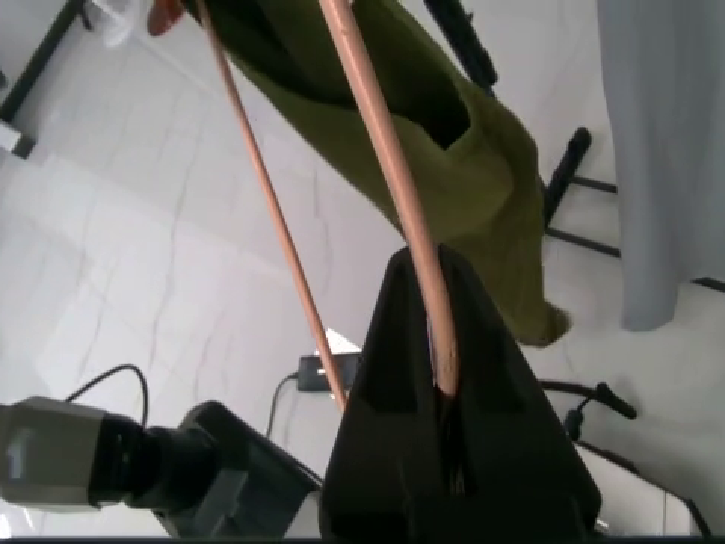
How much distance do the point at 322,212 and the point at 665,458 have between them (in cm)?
115.7

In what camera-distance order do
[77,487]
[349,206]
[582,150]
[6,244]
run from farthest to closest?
[6,244] → [349,206] → [582,150] → [77,487]

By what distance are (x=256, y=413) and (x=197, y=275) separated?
0.628 metres

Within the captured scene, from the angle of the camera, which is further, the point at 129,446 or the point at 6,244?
the point at 6,244

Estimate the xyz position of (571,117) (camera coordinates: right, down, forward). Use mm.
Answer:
(543, -401, 1239)

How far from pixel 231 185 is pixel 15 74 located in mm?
2506

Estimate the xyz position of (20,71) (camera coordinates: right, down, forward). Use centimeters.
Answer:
(-230.2, -135.2, 338.9)

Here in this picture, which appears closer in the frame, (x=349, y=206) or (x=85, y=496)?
(x=85, y=496)

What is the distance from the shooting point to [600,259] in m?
1.079

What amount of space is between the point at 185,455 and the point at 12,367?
2.316 meters

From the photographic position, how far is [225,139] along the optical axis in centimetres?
206.2

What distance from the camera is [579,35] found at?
1.310 metres

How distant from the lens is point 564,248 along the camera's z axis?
44.66 inches

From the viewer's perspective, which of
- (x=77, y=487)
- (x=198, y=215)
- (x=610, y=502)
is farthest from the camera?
(x=198, y=215)

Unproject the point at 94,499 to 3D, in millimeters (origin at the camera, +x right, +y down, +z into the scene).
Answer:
(-234, 199, 437)

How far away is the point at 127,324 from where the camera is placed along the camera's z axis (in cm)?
196.9

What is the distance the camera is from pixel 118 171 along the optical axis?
246.8 cm

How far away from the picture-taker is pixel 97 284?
2188 millimetres

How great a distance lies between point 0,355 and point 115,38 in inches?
78.76

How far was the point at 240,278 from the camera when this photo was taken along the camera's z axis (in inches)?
67.19

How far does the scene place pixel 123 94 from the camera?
2.772 m

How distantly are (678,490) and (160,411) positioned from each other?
4.956ft

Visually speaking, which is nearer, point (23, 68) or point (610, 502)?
point (610, 502)
